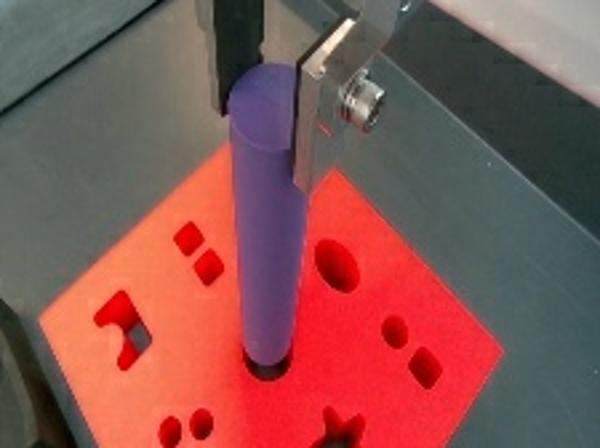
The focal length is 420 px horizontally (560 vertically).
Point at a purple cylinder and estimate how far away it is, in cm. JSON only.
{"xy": [270, 206], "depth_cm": 15.7}
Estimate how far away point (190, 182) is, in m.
0.338
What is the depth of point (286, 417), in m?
0.264
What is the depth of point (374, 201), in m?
0.385
